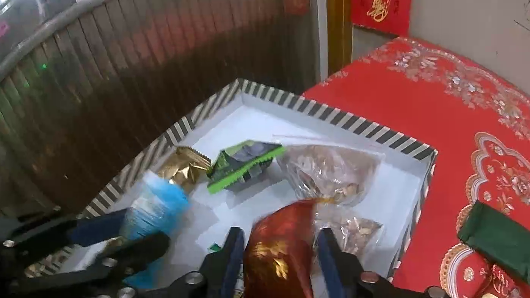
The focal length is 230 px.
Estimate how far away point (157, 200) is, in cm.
14.3
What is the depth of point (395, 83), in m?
0.294
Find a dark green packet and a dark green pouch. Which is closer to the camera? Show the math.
Dark green packet: pixel (240, 163), depth: about 17.1 cm
Dark green pouch: pixel (476, 231), depth: about 14.1 cm
Comparison: 14.1 < 17.1
Closer to the camera: dark green pouch
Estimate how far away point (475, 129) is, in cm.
22.3
